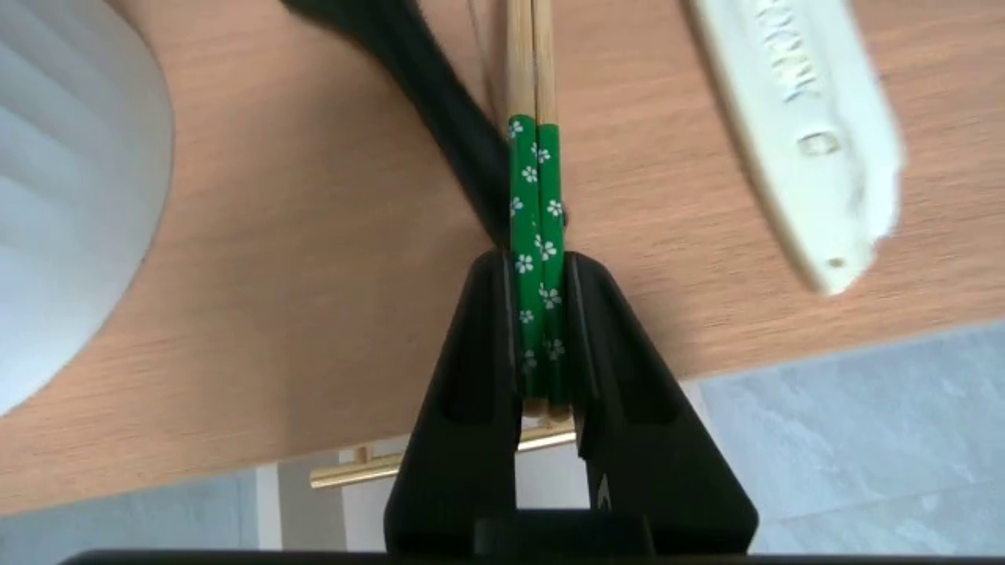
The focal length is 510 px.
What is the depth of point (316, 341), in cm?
15.6
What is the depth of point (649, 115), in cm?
17.4
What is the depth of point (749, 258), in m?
0.157
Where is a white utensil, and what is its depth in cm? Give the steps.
Pixel: (801, 127)
Opposite edges: (742, 155), (886, 99)
Size in the image = √((886 − 742)² + (155 − 99)²) = 155 px
True size ≈ 5.2 cm
Distance = focal length × true size / size in the image = 510 × 5.2 / 155 = 17.1 cm
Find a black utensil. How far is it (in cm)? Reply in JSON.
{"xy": [412, 79], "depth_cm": 16.6}
